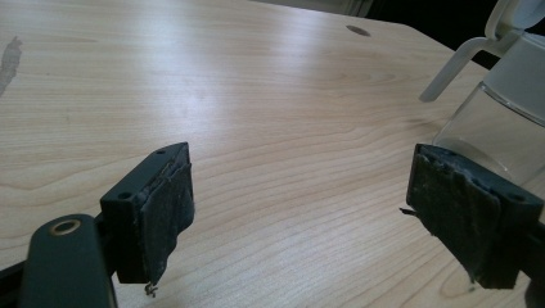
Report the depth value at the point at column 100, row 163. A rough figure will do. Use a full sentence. In camera coordinates, the point at column 100, row 163 has a depth of 15 cm.
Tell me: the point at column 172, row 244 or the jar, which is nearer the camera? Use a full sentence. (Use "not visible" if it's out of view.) When the point at column 172, row 244 and the jar are compared by distance to the camera, the closer is the point at column 172, row 244.
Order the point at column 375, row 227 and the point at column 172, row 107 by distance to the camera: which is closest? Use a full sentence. When the point at column 375, row 227 and the point at column 172, row 107 are compared by distance to the camera, the closer is the point at column 375, row 227.
